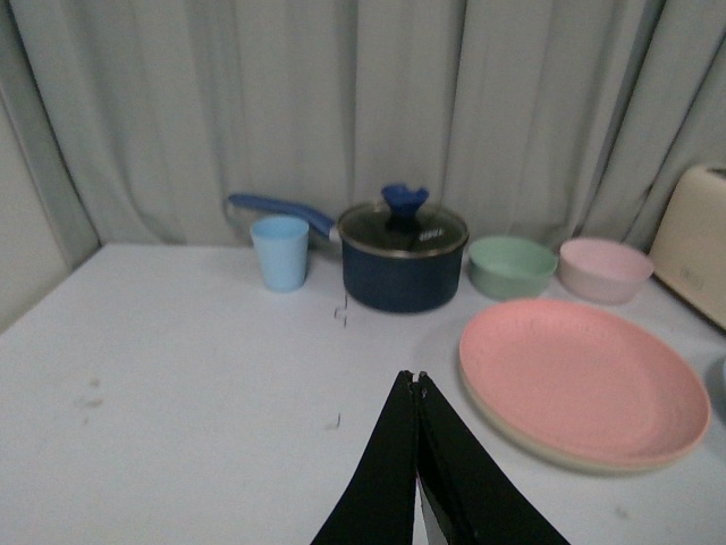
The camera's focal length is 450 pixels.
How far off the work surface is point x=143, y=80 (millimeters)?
252 millimeters

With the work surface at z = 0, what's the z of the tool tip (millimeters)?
267 millimeters

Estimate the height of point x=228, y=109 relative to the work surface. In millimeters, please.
217 millimeters

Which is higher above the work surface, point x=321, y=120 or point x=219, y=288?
Point x=321, y=120

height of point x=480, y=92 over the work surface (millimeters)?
245 millimeters

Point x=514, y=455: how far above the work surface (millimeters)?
0 millimeters

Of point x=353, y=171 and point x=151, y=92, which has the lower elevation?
Point x=353, y=171

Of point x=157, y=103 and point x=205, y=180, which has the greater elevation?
Point x=157, y=103

